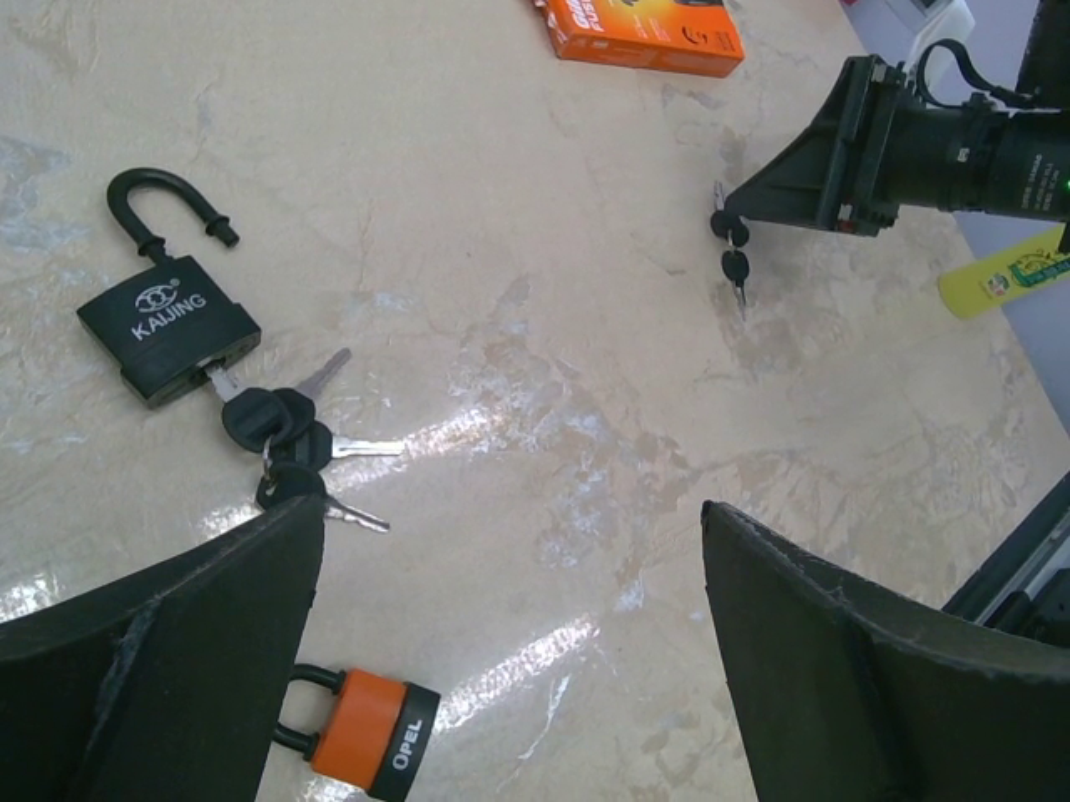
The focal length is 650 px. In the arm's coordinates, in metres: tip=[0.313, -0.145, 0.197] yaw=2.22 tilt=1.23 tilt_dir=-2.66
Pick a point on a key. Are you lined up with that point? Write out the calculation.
Key: at (288, 480)
Where the gripper would land, going straight down: (357, 582)
Offset right in the picture ≈ -0.037 m
Offset up in the picture ≈ 0.043 m
Picture right, in the arm's axes = (cos(yaw), sin(yaw)) = (cos(2.22), sin(2.22)) = (-0.605, 0.797)
Picture up, in the arm's axes = (-sin(yaw), cos(yaw)) = (-0.797, -0.605)
Move = offset right · picture right + offset up · picture up = -0.037 · (-0.605, 0.797) + 0.043 · (-0.797, -0.605) = (-0.012, -0.056) m
Goal = tip + move = (0.313, -0.145) + (-0.012, -0.056) = (0.301, -0.201) m
Length of the move = √((-0.012)² + (-0.056)²) = 0.057 m
Lined up (within 0.02 m)? 0.057 ≥ 0.02, so no
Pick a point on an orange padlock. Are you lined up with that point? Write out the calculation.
Orange padlock: at (370, 747)
Where the gripper would land, going straight down: (357, 582)
Offset right in the picture ≈ 0.008 m
Offset up in the picture ≈ -0.067 m
Picture right, in the arm's axes = (cos(yaw), sin(yaw)) = (cos(2.22), sin(2.22)) = (-0.605, 0.797)
Picture up, in the arm's axes = (-sin(yaw), cos(yaw)) = (-0.797, -0.605)
Move = offset right · picture right + offset up · picture up = 0.008 · (-0.605, 0.797) + (-0.067) · (-0.797, -0.605) = (0.049, 0.047) m
Goal = tip + move = (0.313, -0.145) + (0.049, 0.047) = (0.362, -0.098) m
Length of the move = √(0.049² + 0.047²) = 0.068 m
Lined up (within 0.02 m)? 0.068 ≥ 0.02, so no
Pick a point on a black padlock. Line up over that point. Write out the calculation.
Black padlock: at (164, 324)
Where the gripper would land, going straight down: (357, 582)
Offset right in the picture ≈ -0.095 m
Offset up in the picture ≈ 0.098 m
Picture right, in the arm's axes = (cos(yaw), sin(yaw)) = (cos(2.22), sin(2.22)) = (-0.605, 0.797)
Picture up, in the arm's axes = (-sin(yaw), cos(yaw)) = (-0.797, -0.605)
Move = offset right · picture right + offset up · picture up = -0.095 · (-0.605, 0.797) + 0.098 · (-0.797, -0.605) = (-0.021, -0.135) m
Goal = tip + move = (0.313, -0.145) + (-0.021, -0.135) = (0.292, -0.280) m
Length of the move = √((-0.021)² + (-0.135)²) = 0.137 m
Lined up before the move (within 0.02 m)? 0.137 ≥ 0.02, so no
